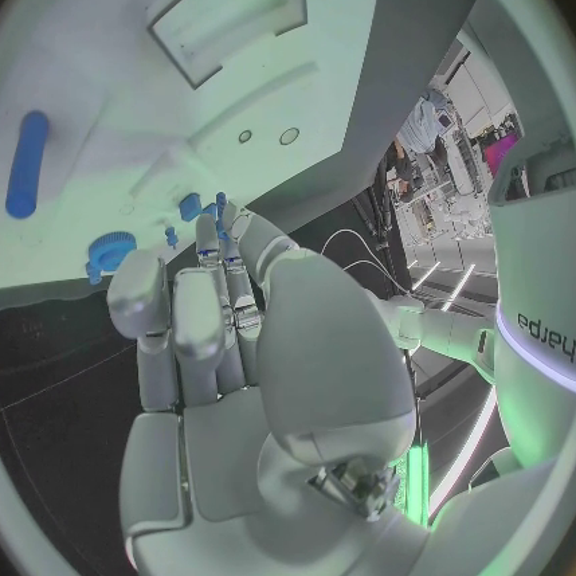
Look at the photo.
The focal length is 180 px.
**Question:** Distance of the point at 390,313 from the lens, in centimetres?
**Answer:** ~43.4 centimetres

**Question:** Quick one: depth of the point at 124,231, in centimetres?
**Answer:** ~15.0 centimetres

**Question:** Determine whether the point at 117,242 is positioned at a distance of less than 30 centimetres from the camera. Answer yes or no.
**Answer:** yes

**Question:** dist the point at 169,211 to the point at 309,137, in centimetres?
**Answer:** ~17.7 centimetres

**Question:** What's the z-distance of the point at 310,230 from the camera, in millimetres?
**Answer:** ~652 millimetres

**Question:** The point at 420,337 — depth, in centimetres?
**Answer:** ~40.5 centimetres

